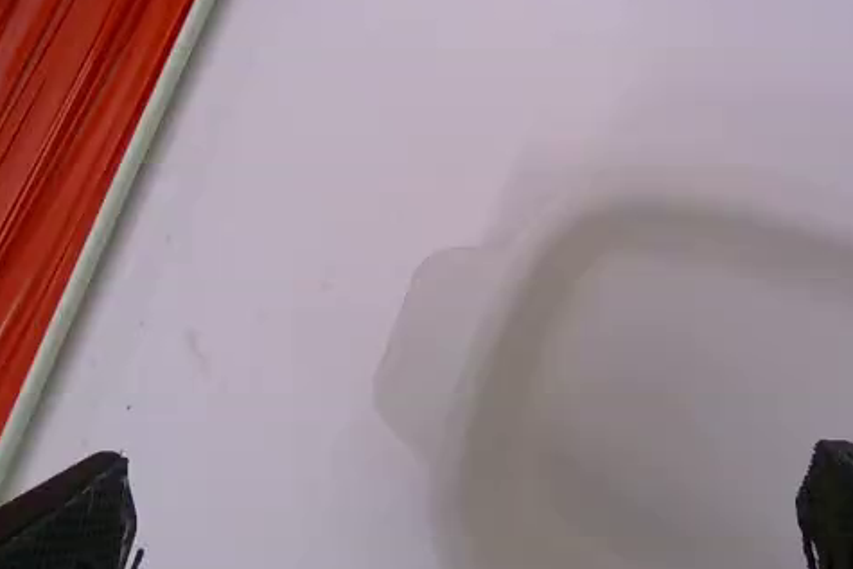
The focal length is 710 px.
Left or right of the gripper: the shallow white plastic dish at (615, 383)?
right

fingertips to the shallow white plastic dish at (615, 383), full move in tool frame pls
Right: 47 millimetres, then down: 74 millimetres, then forward: 117 millimetres.

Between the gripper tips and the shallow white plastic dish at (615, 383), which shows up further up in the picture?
The shallow white plastic dish at (615, 383).

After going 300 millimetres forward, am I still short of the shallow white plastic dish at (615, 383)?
No.

